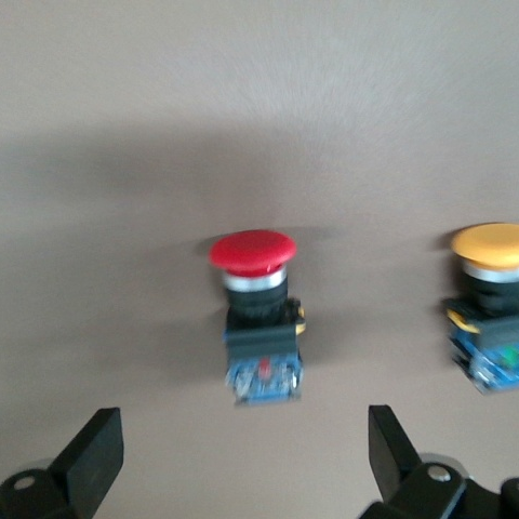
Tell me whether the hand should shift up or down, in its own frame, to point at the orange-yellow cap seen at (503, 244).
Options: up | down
up
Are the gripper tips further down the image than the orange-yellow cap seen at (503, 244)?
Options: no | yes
yes
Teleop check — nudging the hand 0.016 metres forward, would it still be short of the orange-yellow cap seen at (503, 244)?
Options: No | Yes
Yes
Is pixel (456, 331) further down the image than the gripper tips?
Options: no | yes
no
